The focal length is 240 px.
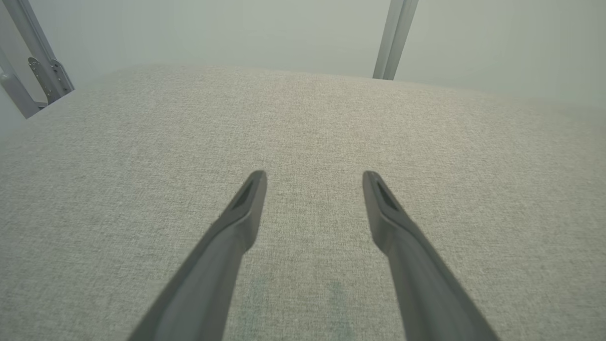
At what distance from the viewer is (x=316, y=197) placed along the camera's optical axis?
0.196 metres

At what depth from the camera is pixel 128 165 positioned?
210 mm

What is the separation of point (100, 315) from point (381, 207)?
0.165 m

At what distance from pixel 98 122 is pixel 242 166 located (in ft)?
0.593

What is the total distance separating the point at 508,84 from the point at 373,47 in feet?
1.495

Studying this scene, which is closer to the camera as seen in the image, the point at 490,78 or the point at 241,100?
the point at 241,100

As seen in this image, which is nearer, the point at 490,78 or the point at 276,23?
the point at 276,23

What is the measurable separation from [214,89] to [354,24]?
479 millimetres

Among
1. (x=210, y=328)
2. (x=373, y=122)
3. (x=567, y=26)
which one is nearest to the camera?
(x=210, y=328)

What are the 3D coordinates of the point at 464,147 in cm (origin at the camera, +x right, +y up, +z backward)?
(17.6, 2.5, -25.4)

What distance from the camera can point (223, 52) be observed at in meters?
0.683

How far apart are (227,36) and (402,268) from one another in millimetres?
746

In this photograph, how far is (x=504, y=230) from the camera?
0.600ft

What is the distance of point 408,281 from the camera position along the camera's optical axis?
0.066m

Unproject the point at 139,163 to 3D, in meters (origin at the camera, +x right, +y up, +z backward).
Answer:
(-0.144, 0.006, -0.212)

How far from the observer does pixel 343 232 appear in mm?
176

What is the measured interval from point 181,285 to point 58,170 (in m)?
0.230

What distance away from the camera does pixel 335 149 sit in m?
0.239

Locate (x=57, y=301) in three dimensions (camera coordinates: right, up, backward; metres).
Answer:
(-0.143, -0.077, -0.135)

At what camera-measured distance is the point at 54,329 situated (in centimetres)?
12.6

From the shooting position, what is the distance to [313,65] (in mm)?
696

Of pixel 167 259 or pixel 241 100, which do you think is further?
pixel 241 100

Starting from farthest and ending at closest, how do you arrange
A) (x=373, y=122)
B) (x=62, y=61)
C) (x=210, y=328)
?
(x=62, y=61), (x=373, y=122), (x=210, y=328)
